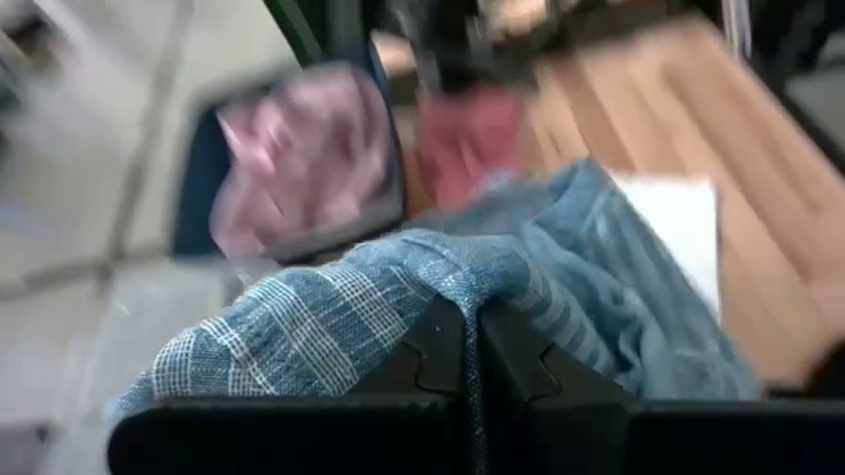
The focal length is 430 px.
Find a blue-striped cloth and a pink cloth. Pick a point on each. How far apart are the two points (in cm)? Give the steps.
Blue-striped cloth: pixel (314, 321), depth: about 10.0 cm
Pink cloth: pixel (468, 124), depth: about 63.2 cm
Difference across the image: about 21.0 cm
Depth difference = 63.2 - 10.0 = 53.2 cm
Total distance = sqrt(difference across the image^2 + depth difference^2) = sqrt(21.0^2 + 53.2^2) = 57.2 cm
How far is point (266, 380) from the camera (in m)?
0.095
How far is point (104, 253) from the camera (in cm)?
193.9
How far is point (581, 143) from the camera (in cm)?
58.0
